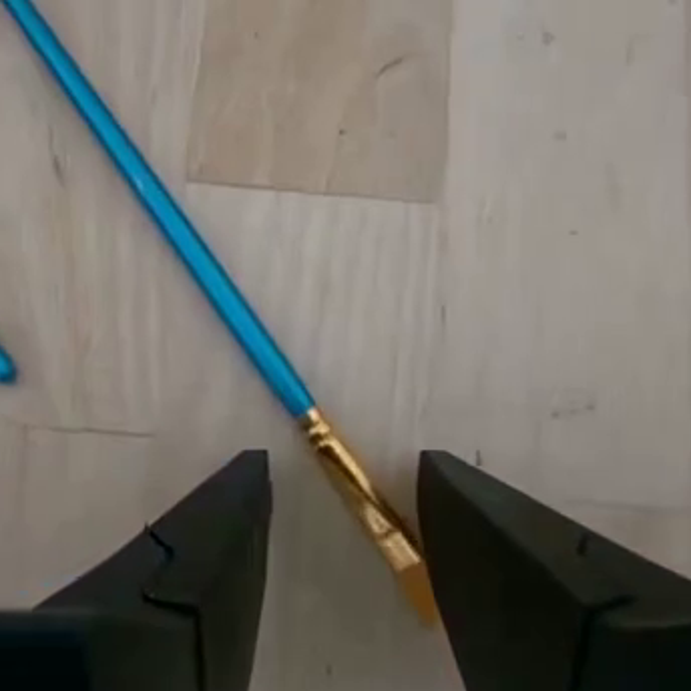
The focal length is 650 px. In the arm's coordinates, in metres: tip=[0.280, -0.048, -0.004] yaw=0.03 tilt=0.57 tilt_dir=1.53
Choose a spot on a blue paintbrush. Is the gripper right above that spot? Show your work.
Blue paintbrush: pixel (382, 523)
Going straight down, the gripper lands at: (337, 476)
Gap right in the image ≈ 0.008 m
Gap up in the image ≈ -0.007 m
Image right, in the arm's axes = (cos(yaw), sin(yaw)) = (cos(0.03), sin(0.03)) = (1.000, 0.030)
Image up, in the arm's axes = (-sin(yaw), cos(yaw)) = (-0.030, 1.000)
Move = gap right * image right + gap up * image up = 0.008 * (1.000, 0.030) + (-0.007) * (-0.030, 1.000) = (0.008, -0.007) m
Target = tip + move = (0.280, -0.048) + (0.008, -0.007) = (0.288, -0.055) m
Length of the move = sqrt(0.008^2 + (-0.007)^2) = 0.011 m
Lined up (within 0.02 m)? 0.011 < 0.02, so yes
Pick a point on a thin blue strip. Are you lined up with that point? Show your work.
Thin blue strip: pixel (213, 280)
Going straight down, the gripper lands at: (337, 476)
Gap right in the image ≈ -0.022 m
Gap up in the image ≈ 0.034 m
Image right, in the arm's axes = (cos(yaw), sin(yaw)) = (cos(0.03), sin(0.03)) = (1.000, 0.030)
Image up, in the arm's axes = (-sin(yaw), cos(yaw)) = (-0.030, 1.000)
Move = gap right * image right + gap up * image up = -0.022 * (1.000, 0.030) + 0.034 * (-0.030, 1.000) = (-0.023, 0.033) m
Target = tip + move = (0.280, -0.048) + (-0.023, 0.033) = (0.257, -0.015) m
Length of the move = sqrt((-0.023)^2 + 0.033^2) = 0.040 m
Lined up (within 0.02 m)? 0.040 >= 0.02, so no
